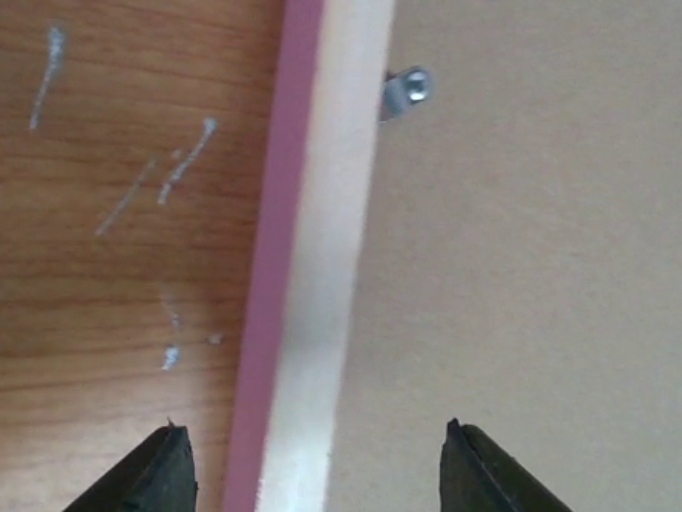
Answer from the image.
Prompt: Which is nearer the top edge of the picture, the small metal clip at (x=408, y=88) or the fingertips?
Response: the small metal clip at (x=408, y=88)

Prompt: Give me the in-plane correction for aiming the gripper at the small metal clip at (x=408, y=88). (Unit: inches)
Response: 0.8 right, then 1.9 up

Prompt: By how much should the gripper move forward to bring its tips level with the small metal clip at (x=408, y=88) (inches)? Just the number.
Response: 2.5

